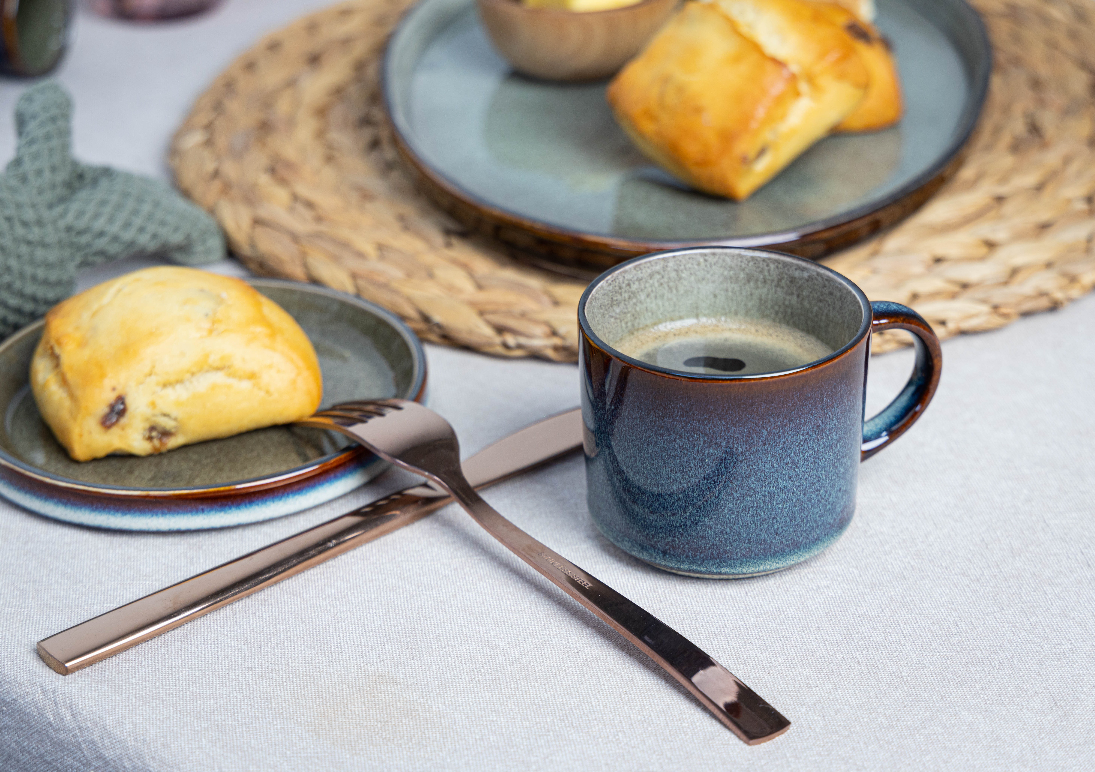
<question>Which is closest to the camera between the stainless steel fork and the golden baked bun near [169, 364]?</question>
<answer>stainless steel fork</answer>
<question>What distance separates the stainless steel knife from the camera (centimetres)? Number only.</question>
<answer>42.8</answer>
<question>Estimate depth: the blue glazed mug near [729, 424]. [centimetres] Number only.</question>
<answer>38.8</answer>
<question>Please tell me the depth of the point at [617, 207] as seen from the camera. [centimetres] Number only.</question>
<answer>58.7</answer>
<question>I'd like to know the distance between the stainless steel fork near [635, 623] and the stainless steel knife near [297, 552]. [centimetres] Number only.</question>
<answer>9.6</answer>
